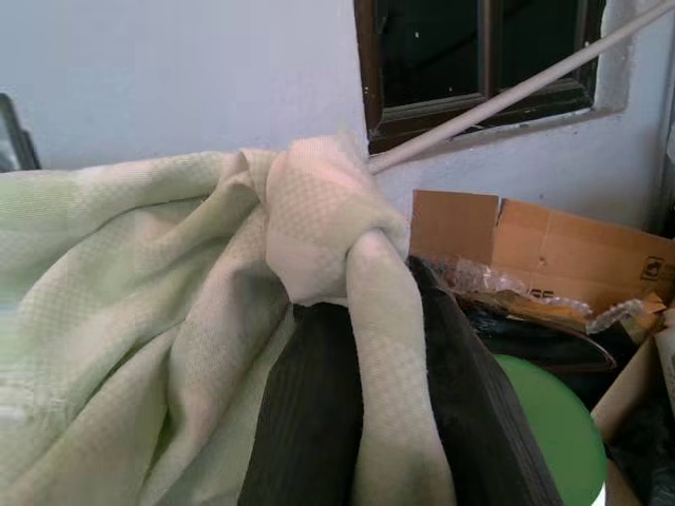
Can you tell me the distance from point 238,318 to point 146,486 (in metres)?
0.03

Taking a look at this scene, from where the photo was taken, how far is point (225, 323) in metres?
0.08

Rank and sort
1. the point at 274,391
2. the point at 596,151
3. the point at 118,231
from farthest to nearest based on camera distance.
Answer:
the point at 596,151 → the point at 118,231 → the point at 274,391

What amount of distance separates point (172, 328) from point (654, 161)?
1.09 m

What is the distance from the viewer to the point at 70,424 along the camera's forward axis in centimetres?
7.4

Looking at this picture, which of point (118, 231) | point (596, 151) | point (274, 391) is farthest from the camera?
point (596, 151)

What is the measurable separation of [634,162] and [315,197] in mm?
1043

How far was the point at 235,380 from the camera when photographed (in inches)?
3.14

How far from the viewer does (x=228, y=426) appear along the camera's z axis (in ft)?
0.26

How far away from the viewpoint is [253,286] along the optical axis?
0.08 m

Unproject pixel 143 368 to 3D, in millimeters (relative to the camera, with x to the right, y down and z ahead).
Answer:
(-36, 22, 79)

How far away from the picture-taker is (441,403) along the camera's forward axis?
0.198ft

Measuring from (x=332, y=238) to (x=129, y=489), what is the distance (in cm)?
5.9

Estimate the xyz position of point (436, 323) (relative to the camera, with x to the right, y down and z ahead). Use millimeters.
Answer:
(15, 12, 67)

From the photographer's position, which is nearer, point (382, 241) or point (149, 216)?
point (382, 241)

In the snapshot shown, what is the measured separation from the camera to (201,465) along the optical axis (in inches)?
3.14

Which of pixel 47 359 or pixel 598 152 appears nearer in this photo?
pixel 47 359

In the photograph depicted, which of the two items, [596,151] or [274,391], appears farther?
[596,151]

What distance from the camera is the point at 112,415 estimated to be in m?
0.07

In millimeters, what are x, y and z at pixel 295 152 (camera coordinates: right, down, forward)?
(-7, -15, 68)

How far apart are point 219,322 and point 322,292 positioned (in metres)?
0.03

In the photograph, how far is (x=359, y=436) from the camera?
5.8 centimetres
